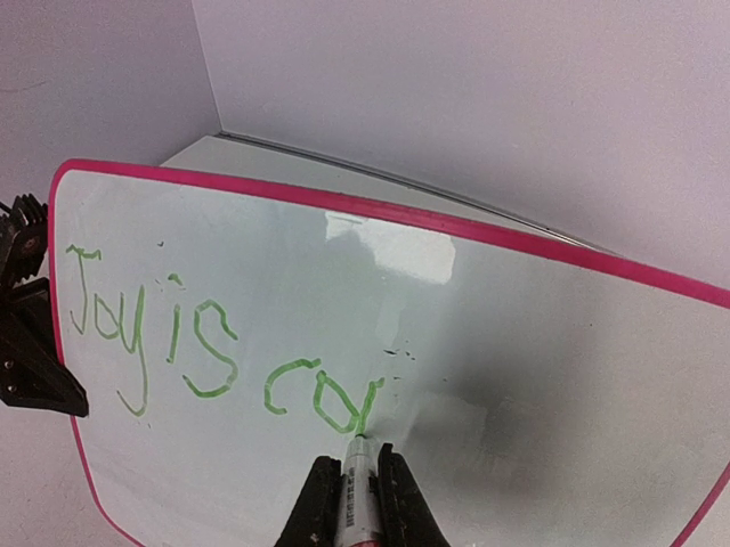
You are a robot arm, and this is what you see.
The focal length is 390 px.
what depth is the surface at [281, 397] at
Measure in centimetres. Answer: Roughly 14.8 cm.
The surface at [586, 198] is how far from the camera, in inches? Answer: 17.7 in or so.
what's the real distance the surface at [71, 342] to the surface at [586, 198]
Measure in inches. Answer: Close to 21.9 in.
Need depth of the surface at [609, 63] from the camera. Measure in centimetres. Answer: About 32.6 cm.
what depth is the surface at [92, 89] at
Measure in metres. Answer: Around 0.527 m.
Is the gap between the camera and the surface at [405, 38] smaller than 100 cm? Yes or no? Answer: yes
